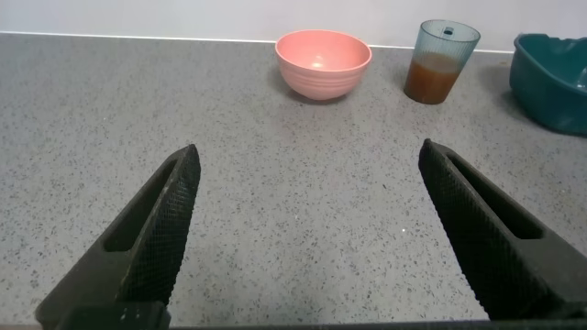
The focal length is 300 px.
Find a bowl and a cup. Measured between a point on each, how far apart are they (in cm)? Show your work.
Bowl: at (323, 62), depth ≈ 52.0 cm
Cup: at (443, 60), depth ≈ 43.0 cm
Difference in the image plane ≈ 16.7 cm
Depth difference = 52.0 − 43.0 = 9.0 cm
Straight-line distance = √(difference in the image plane² + depth difference²) = √(16.7² + 9.0²) = 19.0 cm
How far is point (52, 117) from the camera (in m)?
0.425
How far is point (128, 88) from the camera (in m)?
0.486
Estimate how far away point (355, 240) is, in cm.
30.2
